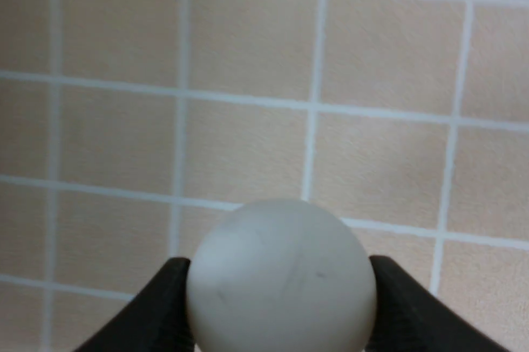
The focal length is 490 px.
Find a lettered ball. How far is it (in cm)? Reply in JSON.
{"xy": [280, 285], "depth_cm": 8.8}
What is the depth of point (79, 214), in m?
0.175
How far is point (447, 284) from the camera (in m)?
0.164
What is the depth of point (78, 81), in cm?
17.0
